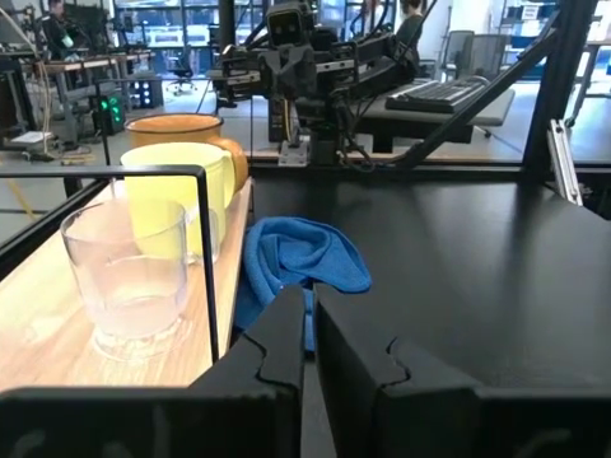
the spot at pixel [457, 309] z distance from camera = 38cm
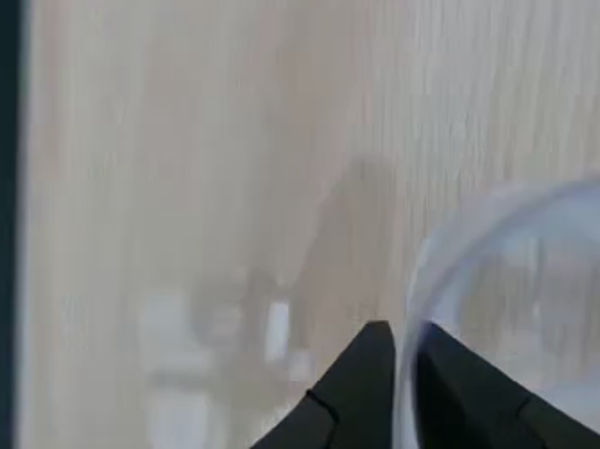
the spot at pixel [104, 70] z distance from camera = 16cm
